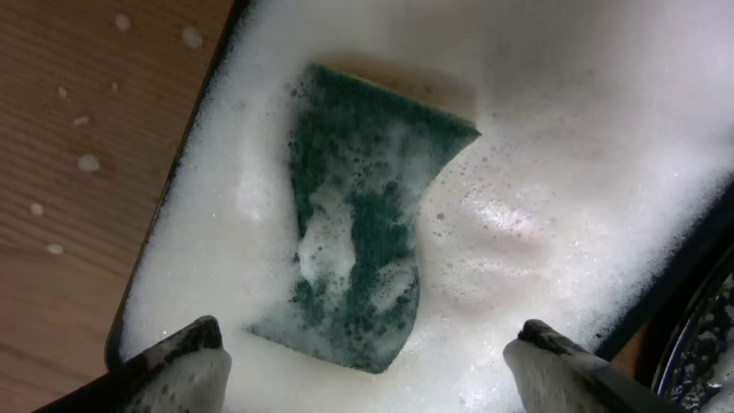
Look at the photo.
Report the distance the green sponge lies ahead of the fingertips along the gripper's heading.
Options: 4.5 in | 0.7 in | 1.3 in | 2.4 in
2.4 in
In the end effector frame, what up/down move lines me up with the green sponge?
up: 0.1 in
